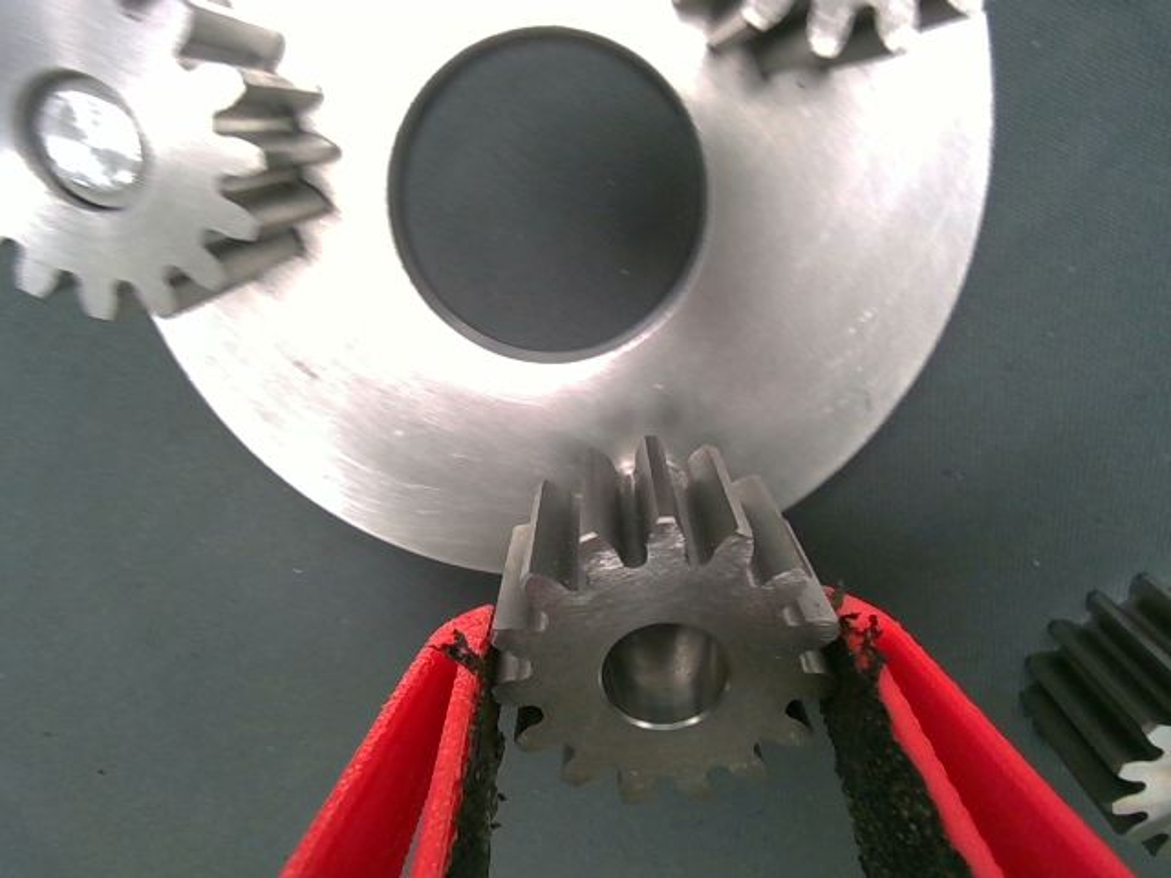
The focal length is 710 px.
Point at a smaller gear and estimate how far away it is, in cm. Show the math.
Location: (663, 644)
Endpoints: (636, 798), (696, 452)
Size in the image = √((696 - 636)² + (798 - 452)²) = 351 px
True size ≈ 4.5 cm
Depth = focal length × true size / size in the image = 710 × 4.5 / 351 = 9.1 cm
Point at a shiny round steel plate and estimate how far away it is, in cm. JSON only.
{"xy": [824, 273], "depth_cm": 11.4}
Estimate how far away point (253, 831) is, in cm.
17.7
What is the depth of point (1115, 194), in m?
0.116
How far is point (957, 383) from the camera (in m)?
0.129
